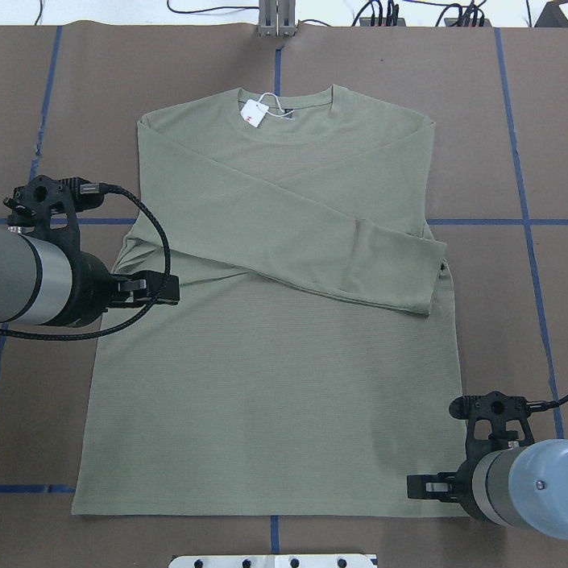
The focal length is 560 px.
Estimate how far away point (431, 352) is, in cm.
82.3
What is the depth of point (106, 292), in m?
0.54
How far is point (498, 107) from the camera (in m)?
0.98
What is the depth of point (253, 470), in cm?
76.3
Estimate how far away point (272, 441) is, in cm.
77.6
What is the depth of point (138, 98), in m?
0.98
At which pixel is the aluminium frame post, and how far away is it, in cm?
(276, 18), 99.1 cm
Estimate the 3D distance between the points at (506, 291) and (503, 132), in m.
0.30
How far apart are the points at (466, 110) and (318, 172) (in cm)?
29.0
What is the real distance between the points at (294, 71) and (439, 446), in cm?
67.7
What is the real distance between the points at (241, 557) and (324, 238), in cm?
46.7
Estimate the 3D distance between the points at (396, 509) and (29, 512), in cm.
48.3
